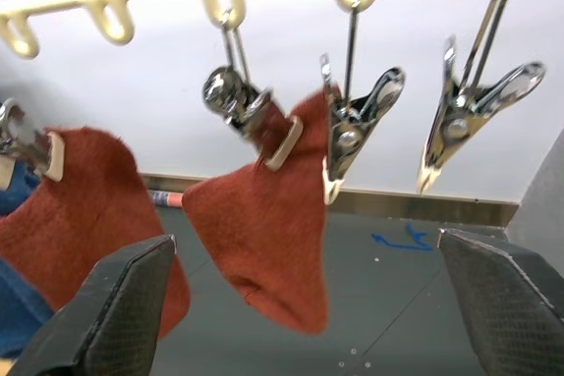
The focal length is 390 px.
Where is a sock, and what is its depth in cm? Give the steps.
Position in the image: (79, 219)
Opposite edges: (21, 274), (133, 158)
Size in pixels = √((133 - 21)² + (274 - 158)²) = 161 px
Actual size ≈ 8.3 cm
Distance from the camera = focal length × actual size / size in pixels = 390 × 8.3 / 161 = 20.1 cm
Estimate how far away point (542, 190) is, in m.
0.901
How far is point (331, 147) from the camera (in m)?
0.192
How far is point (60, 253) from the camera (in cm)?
20.3
